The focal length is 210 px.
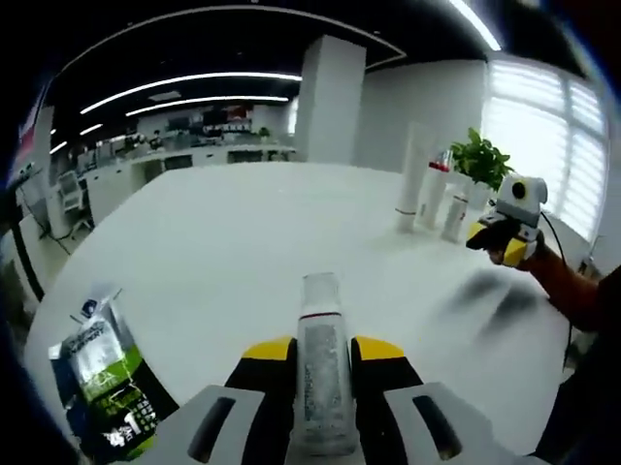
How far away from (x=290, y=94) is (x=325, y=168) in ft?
16.014

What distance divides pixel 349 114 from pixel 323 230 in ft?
9.573

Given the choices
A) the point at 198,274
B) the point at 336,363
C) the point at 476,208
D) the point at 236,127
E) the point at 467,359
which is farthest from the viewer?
the point at 236,127

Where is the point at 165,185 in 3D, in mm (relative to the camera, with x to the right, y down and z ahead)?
(-463, -175, 470)

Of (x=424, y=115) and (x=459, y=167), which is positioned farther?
(x=424, y=115)

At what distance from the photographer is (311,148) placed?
2.638 metres

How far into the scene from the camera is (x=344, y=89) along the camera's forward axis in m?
2.304

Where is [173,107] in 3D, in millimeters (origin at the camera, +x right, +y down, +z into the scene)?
(-3679, -3430, 3283)

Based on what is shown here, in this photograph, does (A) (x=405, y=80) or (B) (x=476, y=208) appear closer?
(B) (x=476, y=208)

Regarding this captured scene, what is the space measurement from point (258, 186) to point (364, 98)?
4.063 meters

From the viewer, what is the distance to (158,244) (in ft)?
0.694

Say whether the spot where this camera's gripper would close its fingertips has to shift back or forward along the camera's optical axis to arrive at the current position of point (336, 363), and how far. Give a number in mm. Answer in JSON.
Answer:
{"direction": "back", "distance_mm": 38}

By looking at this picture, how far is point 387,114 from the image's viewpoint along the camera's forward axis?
2.906 metres

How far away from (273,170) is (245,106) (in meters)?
5.000

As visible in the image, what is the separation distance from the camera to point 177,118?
349.4cm

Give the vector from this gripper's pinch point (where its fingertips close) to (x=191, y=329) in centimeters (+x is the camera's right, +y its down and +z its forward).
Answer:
(-9.6, 1.5, 0.1)

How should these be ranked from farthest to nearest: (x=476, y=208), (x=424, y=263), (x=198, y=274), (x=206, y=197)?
(x=476, y=208) > (x=206, y=197) > (x=424, y=263) > (x=198, y=274)

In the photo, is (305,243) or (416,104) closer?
(305,243)

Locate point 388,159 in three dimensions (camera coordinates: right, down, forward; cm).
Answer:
(114.7, -142.6, 313.3)

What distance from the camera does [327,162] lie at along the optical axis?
2813mm

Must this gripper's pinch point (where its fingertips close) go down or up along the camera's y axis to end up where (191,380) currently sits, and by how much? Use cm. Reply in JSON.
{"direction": "down", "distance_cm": 3.6}

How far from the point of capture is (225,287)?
0.573 feet

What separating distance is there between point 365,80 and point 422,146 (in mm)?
4332

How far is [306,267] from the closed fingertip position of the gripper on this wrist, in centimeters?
9.9

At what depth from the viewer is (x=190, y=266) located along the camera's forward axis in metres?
0.189

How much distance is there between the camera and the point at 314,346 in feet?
0.305

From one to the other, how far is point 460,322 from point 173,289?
284 millimetres
